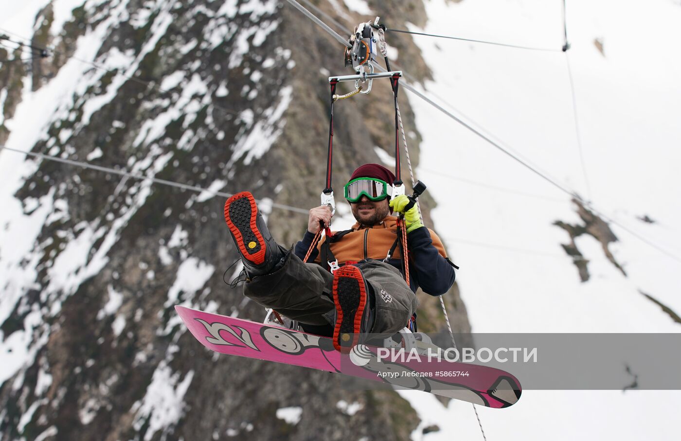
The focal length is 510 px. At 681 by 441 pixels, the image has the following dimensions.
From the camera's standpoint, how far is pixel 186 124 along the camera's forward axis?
42.4 feet

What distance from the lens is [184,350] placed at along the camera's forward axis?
9.09 meters

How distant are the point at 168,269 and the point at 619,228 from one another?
12.5 m

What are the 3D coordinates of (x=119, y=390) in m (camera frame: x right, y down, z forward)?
(-4.05, 3.11, 9.34)

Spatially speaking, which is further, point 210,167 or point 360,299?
point 210,167

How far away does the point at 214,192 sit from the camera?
877cm

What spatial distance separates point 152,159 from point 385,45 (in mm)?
9247

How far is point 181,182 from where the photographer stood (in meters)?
11.6

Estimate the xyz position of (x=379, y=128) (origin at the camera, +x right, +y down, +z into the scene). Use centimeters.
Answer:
(103, -244, 1345)

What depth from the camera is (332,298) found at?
3127mm

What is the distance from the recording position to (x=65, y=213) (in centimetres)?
1348

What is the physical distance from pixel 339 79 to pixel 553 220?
36.2 feet

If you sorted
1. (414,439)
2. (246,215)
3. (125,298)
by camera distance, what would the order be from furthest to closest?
(125,298) > (414,439) > (246,215)

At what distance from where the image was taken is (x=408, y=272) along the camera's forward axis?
3715 mm

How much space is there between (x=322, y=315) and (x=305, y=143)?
306 inches

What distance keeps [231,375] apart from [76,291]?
5.06 meters

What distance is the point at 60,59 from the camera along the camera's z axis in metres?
22.0

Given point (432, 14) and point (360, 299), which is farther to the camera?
point (432, 14)

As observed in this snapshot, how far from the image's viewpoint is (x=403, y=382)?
3.97 m

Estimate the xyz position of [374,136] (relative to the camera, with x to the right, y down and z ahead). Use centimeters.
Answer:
(87, -214, 1304)

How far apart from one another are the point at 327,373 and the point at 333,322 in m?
4.90

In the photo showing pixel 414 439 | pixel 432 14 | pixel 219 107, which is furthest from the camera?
pixel 432 14

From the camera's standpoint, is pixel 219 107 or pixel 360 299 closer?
pixel 360 299
